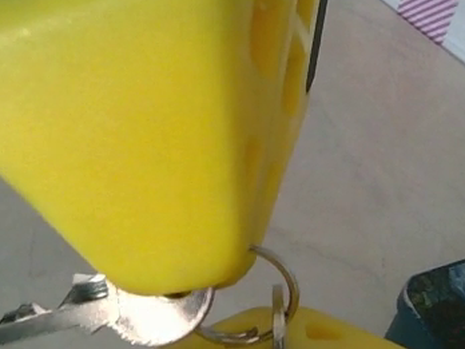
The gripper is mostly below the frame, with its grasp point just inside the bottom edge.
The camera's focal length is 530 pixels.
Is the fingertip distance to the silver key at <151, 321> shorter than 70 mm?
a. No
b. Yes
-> b.
